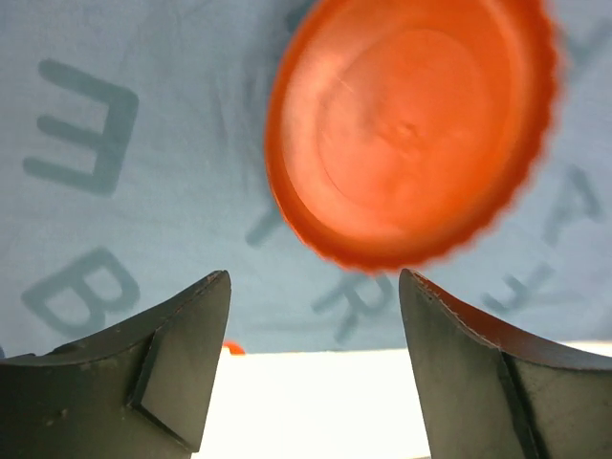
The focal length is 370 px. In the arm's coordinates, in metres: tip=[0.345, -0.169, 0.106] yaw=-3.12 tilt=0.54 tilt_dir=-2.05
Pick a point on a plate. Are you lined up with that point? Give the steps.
Plate: at (411, 124)
Where the gripper would land: (283, 222)
Offset right in the image: about 0.080 m
Offset up in the image: about 0.046 m
Image right, in the arm's axes = (cos(yaw), sin(yaw)) = (cos(-3.12), sin(-3.12)) = (-1.000, -0.022)
Image up, in the arm's axes = (-sin(yaw), cos(yaw)) = (0.022, -1.000)
Move = offset right * image right + offset up * image up = 0.080 * (-1.000, -0.022) + 0.046 * (0.022, -1.000) = (-0.079, -0.048) m
Target = tip + move = (0.345, -0.169) + (-0.079, -0.048) = (0.266, -0.217) m
Length of the move = sqrt((-0.079)^2 + (-0.048)^2) = 0.092 m
Lined up (within 0.02 m)? 0.092 >= 0.02, so no
